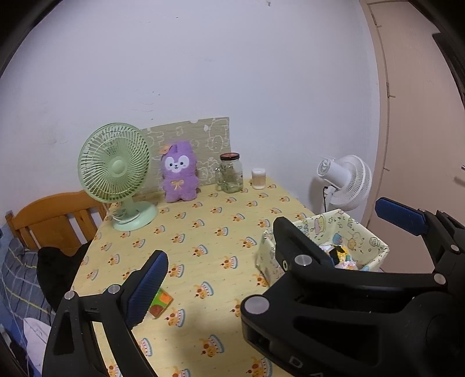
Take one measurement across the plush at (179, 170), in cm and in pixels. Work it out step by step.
True size ≈ 12.6 cm
Endpoints: (162, 173), (196, 169)
Size in the image = √((196 − 162)² + (173 − 169)²) = 34 px
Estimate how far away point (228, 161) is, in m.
0.624
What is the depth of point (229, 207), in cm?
58.2
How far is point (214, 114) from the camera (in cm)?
63.9
